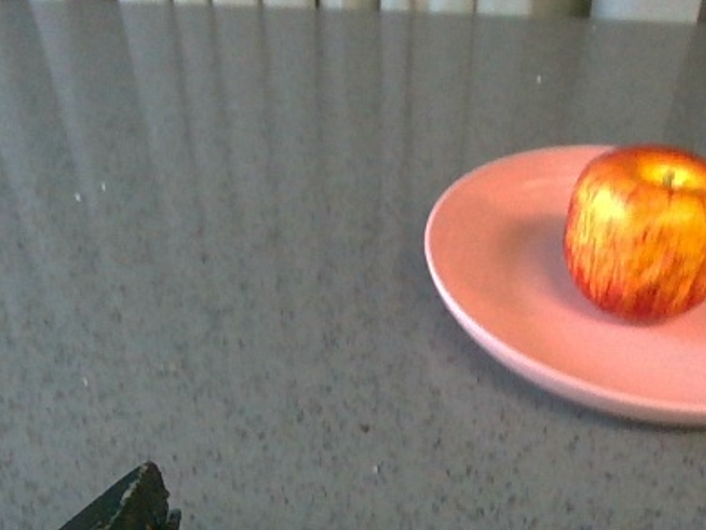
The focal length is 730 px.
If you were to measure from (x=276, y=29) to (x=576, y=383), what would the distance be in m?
0.501

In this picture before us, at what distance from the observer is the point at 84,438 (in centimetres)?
27.2

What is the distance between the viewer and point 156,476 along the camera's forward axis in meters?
0.095

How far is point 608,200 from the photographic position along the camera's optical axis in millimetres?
284

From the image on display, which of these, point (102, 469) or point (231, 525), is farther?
point (102, 469)

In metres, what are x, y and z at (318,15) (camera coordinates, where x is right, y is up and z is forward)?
(-0.031, 0.230, 0.693)

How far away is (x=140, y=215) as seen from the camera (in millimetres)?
405

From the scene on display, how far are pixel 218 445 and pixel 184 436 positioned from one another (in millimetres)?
14

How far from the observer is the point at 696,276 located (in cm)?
27.9

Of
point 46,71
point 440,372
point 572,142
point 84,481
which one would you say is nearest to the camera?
point 84,481

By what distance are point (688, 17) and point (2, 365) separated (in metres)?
0.635

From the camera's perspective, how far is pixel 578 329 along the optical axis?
0.308 m

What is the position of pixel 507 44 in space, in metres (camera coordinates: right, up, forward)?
(0.132, 0.187, 0.625)

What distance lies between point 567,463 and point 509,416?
0.029m

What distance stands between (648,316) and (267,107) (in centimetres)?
32.0

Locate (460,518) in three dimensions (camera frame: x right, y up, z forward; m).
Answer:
(0.036, -0.085, 0.236)

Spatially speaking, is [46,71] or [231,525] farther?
[46,71]

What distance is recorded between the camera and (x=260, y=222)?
1.294 feet

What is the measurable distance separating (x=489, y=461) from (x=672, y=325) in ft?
0.375

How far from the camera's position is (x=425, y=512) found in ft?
0.782

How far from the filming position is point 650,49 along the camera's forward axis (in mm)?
613

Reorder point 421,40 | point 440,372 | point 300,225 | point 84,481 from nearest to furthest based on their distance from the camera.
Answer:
point 84,481 < point 440,372 < point 300,225 < point 421,40
